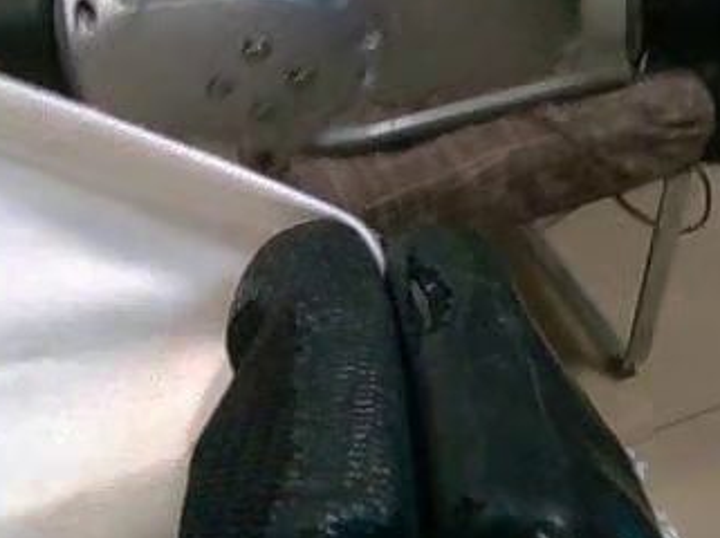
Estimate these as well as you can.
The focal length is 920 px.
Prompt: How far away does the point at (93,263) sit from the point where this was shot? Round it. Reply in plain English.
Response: In camera coordinates, the point at (93,263) has a depth of 4 inches.

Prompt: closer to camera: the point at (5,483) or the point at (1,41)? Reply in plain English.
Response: Of the point at (5,483) and the point at (1,41), nearest the camera position is the point at (5,483).

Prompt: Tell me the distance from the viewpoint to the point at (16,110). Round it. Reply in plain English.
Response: From the lens, the point at (16,110) is about 4 inches away.

